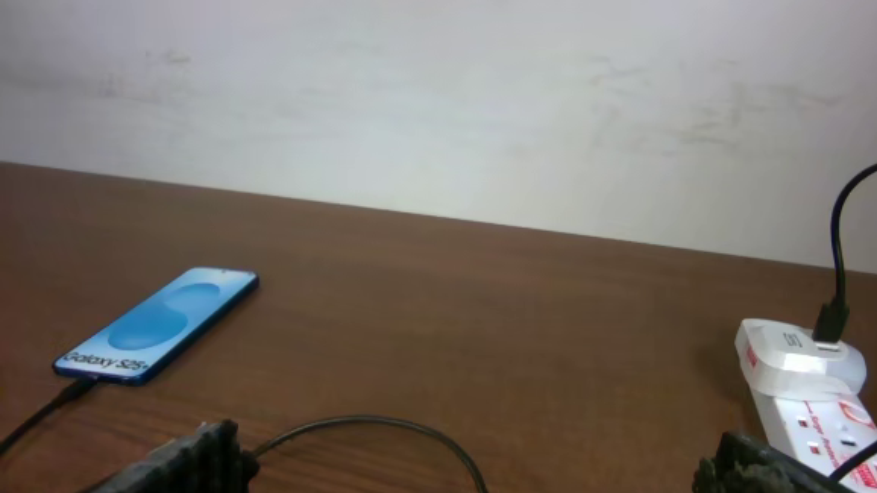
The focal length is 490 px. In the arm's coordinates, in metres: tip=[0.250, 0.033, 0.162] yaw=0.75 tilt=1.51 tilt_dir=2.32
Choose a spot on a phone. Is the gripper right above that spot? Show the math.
Phone: at (126, 354)
Spot straight below the gripper: below the picture
Gap right in the picture ≈ -0.263 m
Gap up in the picture ≈ 0.223 m
Picture right, in the arm's axes = (cos(yaw), sin(yaw)) = (cos(0.75), sin(0.75)) = (0.732, 0.682)
Picture up, in the arm's axes = (-sin(yaw), cos(yaw)) = (-0.682, 0.732)
Move = gap right * picture right + gap up * picture up = -0.263 * (0.732, 0.682) + 0.223 * (-0.682, 0.732) = (-0.345, -0.016) m
Goal = tip + move = (0.250, 0.033) + (-0.345, -0.016) = (-0.095, 0.017) m
Length of the move = sqrt((-0.345)^2 + (-0.016)^2) = 0.345 m
Lined up (within 0.02 m)? 0.345 >= 0.02, so no
